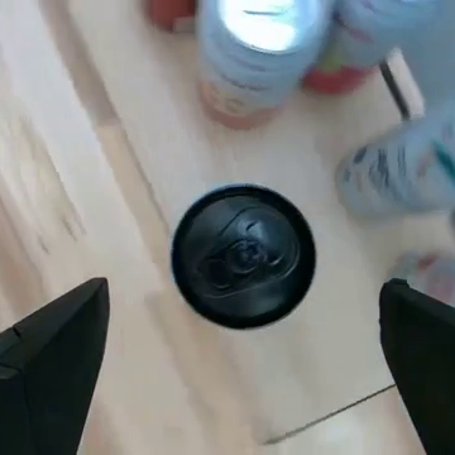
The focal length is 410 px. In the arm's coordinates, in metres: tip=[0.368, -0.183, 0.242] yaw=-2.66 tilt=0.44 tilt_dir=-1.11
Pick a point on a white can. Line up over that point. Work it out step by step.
White can: at (259, 36)
Going straight down, the gripper lands at: (219, 276)
Gap right in the picture ≈ 0.013 m
Gap up in the picture ≈ 0.115 m
Picture right, in the arm's axes = (cos(yaw), sin(yaw)) = (cos(-2.66), sin(-2.66)) = (-0.886, -0.463)
Picture up, in the arm's axes = (-sin(yaw), cos(yaw)) = (0.463, -0.886)
Move = gap right · picture right + gap up · picture up = 0.013 · (-0.886, -0.463) + 0.115 · (0.463, -0.886) = (0.042, -0.108) m
Goal = tip + move = (0.368, -0.183) + (0.042, -0.108) = (0.410, -0.291) m
Length of the move = √(0.042² + (-0.108)²) = 0.116 m
Lined up already (within 0.02 m)? 0.116 ≥ 0.02, so no
